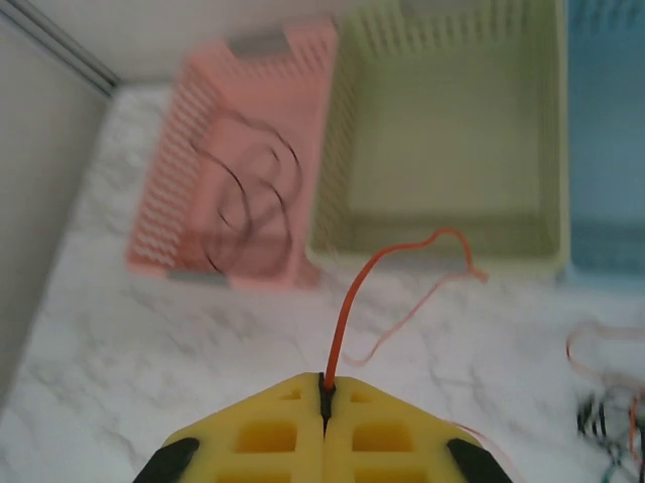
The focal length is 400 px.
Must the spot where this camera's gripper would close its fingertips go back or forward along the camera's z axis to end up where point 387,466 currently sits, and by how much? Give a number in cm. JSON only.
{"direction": "back", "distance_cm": 3.5}

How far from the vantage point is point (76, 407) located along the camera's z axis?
50.2 cm

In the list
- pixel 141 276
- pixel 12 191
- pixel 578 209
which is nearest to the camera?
pixel 578 209

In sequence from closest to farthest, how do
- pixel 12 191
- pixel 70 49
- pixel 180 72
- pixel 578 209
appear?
pixel 578 209
pixel 180 72
pixel 12 191
pixel 70 49

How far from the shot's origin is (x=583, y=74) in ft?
1.309

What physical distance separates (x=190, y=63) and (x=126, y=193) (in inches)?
8.47

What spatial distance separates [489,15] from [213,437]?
474 millimetres

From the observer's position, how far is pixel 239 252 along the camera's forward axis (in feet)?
1.577

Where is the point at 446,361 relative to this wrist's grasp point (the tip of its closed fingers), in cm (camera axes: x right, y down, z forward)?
(11.5, 7.4, 27.5)

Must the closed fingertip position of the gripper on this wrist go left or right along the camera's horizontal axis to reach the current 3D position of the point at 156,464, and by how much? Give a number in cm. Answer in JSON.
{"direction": "left", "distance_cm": 2.5}

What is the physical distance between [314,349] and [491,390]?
0.172 metres

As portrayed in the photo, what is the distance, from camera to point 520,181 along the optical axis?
387 mm

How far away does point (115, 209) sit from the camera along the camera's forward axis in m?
0.585

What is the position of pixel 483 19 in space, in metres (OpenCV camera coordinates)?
(0.168, -0.236, 0.412)

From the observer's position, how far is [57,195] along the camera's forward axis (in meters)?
0.646

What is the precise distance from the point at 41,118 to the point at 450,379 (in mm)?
692

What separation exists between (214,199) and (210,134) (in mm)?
95

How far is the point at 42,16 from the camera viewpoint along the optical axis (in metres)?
0.578

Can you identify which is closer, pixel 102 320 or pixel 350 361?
pixel 350 361

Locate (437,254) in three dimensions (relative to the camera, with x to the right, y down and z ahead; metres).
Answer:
(0.115, 0.009, 0.396)

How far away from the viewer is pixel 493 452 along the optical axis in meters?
0.335

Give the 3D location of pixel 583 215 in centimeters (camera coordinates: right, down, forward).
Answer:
(23.9, -2.7, 36.3)

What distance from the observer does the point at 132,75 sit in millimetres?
682

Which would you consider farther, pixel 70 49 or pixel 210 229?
pixel 70 49

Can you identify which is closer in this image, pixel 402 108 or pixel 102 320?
pixel 402 108

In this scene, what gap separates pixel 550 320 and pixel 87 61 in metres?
0.758

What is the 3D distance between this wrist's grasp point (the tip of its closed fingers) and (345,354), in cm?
32.0
